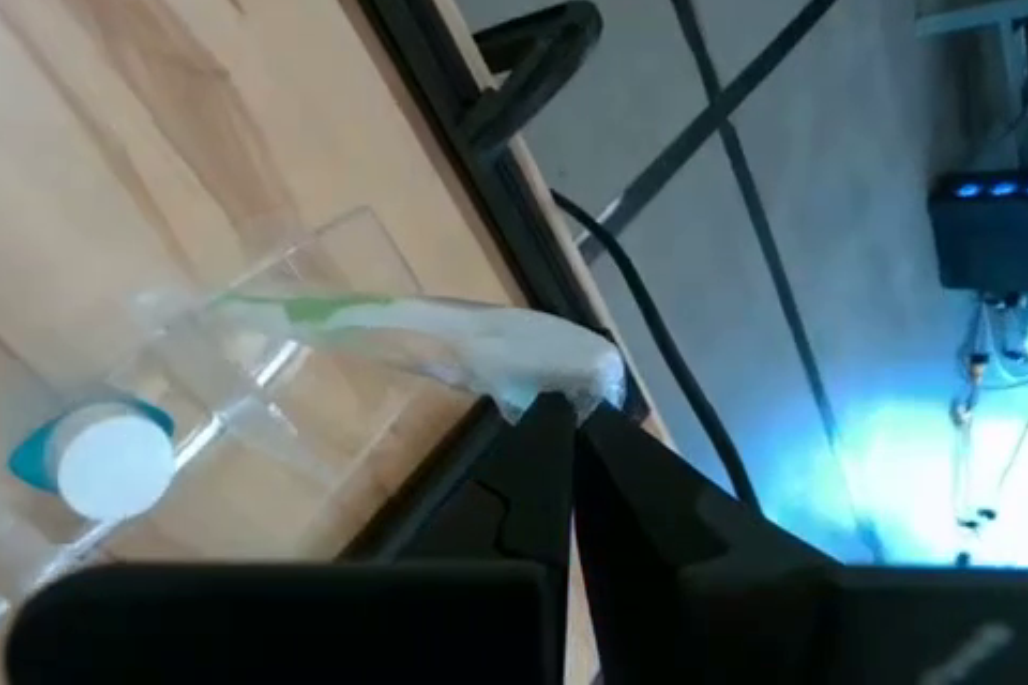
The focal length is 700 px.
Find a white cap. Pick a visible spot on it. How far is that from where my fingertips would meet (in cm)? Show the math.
Where the fingertips would meet: pixel (571, 422), depth ~ 10.9 cm
White cap: pixel (110, 457), depth ~ 14.8 cm
Ahead = object depth - fingertip depth = 14.8 - 10.9 = 3.9 cm
Right of the fingertips ~ -9.5 cm
Down from the fingertips ~ 1.4 cm
Straight-line distance = sqrt(ahead**2 + right**2 + down**2) = sqrt(3.9**2 + (-9.5)**2 + 1.4**2) = 10.4 cm
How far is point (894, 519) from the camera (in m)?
2.85
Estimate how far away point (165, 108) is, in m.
0.24
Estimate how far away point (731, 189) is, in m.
1.94
